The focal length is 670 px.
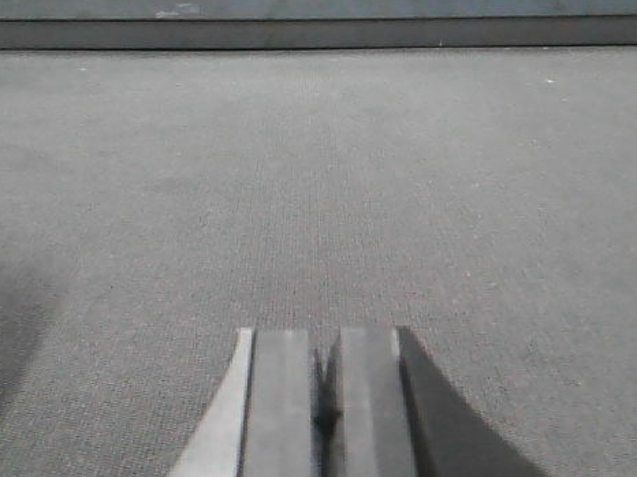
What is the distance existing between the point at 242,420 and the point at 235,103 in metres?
0.67

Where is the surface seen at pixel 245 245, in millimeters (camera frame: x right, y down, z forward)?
(-49, 4, 452)

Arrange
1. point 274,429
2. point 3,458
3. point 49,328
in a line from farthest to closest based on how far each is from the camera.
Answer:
point 49,328 → point 3,458 → point 274,429

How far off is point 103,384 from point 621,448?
0.766ft

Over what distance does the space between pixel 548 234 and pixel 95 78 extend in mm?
586

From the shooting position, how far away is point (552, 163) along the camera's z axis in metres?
0.57

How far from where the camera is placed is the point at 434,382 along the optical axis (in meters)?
0.10

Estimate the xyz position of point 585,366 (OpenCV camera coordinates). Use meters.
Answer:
(0.130, 0.062, 0.336)

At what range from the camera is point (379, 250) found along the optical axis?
1.457 feet

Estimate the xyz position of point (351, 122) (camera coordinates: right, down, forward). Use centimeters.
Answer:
(3.4, -11.6, 66.7)

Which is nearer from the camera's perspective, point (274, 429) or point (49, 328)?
point (274, 429)

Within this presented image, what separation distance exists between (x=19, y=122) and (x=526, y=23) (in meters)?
0.67

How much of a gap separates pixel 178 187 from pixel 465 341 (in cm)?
27.7

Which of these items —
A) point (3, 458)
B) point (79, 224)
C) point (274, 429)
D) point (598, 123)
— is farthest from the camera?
point (598, 123)

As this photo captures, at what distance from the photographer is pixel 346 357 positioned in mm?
103

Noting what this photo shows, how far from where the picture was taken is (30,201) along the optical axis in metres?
0.52

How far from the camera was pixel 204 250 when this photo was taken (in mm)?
446

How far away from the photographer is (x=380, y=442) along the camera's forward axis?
8.8cm

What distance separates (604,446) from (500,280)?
0.434 ft

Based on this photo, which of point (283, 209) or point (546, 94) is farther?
point (546, 94)

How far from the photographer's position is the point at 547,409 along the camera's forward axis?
1.022 feet

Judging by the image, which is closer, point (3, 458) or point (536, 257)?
point (3, 458)

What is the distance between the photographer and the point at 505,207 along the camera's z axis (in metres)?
0.50
